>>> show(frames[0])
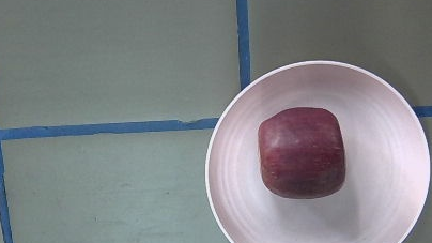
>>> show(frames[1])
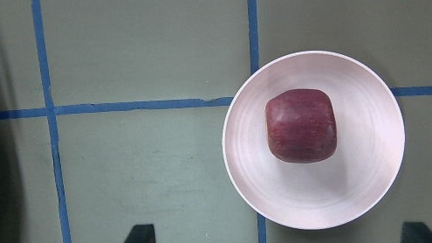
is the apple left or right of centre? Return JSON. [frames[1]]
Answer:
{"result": "right"}
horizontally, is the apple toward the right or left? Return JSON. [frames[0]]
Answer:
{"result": "right"}
